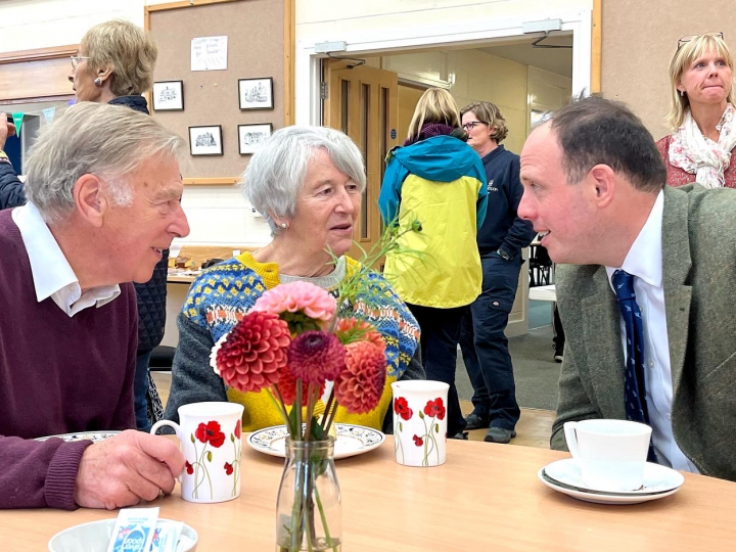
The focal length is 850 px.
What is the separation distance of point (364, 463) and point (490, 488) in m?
0.23

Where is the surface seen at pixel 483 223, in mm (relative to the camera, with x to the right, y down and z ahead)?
(576, -264, 4286)

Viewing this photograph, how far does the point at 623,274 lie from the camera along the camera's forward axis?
68.0 inches

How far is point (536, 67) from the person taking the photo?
1075 centimetres

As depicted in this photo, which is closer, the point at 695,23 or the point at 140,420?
the point at 140,420

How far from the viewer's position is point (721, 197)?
5.45 ft

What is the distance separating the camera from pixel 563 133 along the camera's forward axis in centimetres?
174

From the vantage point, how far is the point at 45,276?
4.81 ft

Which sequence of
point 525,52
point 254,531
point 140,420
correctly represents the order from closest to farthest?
point 254,531 < point 140,420 < point 525,52

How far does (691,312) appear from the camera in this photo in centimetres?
161

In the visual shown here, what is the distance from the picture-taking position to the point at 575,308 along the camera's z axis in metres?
1.77

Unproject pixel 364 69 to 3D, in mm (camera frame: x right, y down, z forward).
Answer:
(-26, -1493, 6164)

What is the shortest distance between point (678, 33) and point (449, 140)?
1580 mm

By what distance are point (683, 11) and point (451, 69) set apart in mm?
4271

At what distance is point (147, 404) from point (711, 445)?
1.70m

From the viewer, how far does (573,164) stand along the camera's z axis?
1731mm

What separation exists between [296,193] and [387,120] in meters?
4.81

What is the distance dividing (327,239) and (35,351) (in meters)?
0.79

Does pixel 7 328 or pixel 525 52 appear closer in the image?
pixel 7 328

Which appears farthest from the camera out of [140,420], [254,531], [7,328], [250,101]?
[250,101]

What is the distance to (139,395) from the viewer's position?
259cm

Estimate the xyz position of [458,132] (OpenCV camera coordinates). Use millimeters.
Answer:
(410, -652, 3881)
